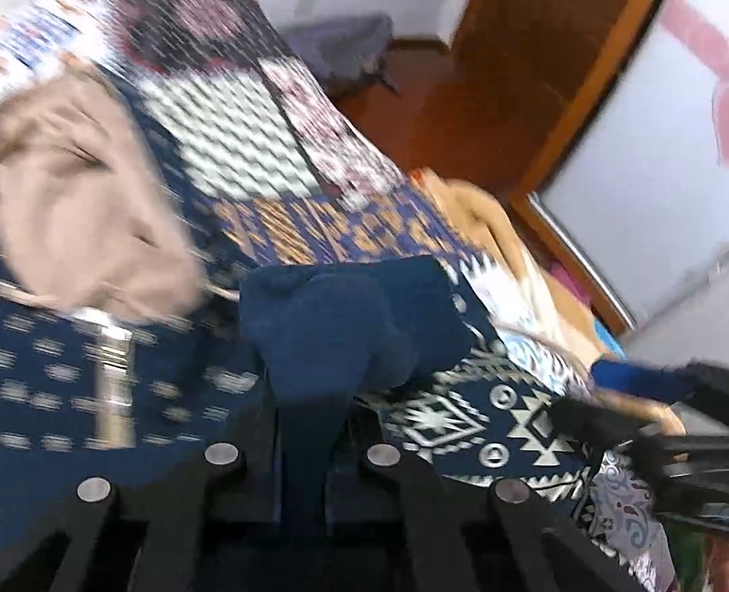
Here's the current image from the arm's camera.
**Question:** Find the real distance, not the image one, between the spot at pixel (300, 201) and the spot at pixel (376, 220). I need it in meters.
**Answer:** 0.068

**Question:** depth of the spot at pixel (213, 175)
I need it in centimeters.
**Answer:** 32.9

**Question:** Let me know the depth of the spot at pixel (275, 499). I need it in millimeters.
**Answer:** 72

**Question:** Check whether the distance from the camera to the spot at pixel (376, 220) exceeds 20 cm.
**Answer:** yes

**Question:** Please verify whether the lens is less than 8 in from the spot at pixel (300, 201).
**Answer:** no

